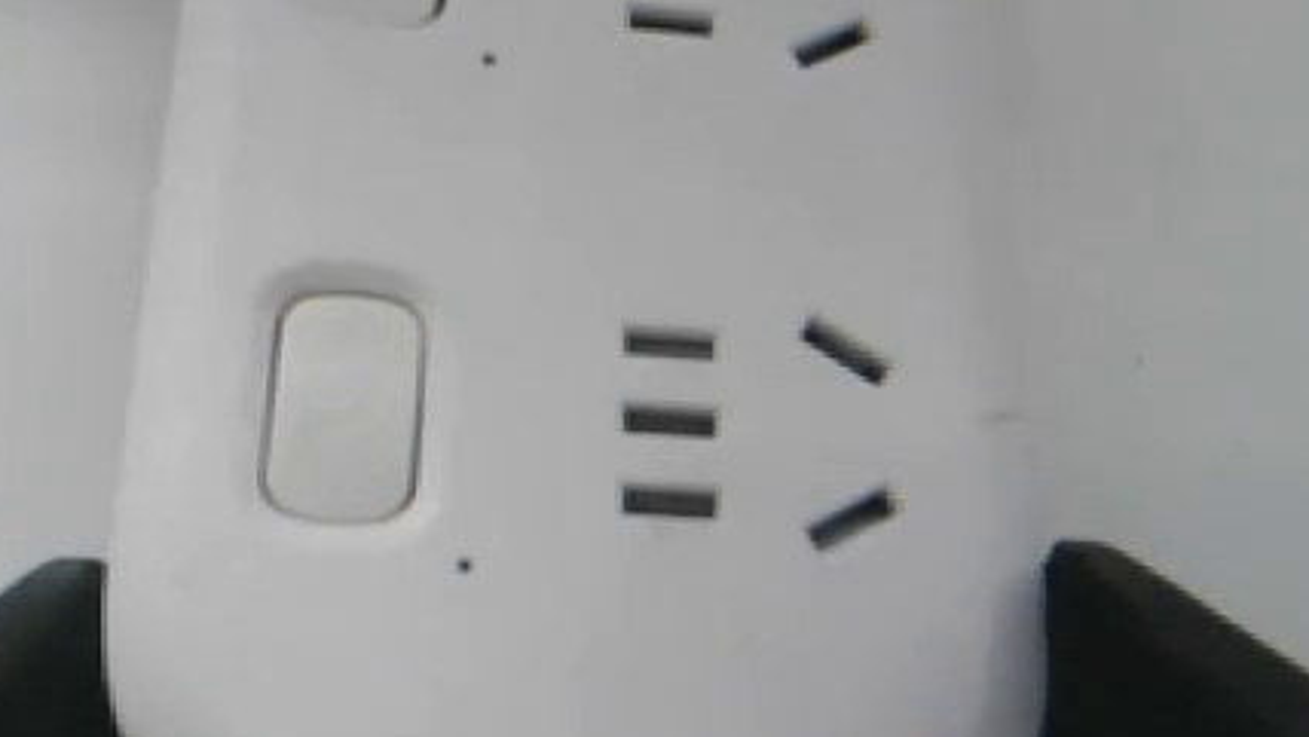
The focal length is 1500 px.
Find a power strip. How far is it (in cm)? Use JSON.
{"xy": [576, 533], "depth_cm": 11.3}
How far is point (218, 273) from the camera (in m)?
0.12
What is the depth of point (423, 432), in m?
0.11
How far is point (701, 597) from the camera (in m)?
0.11
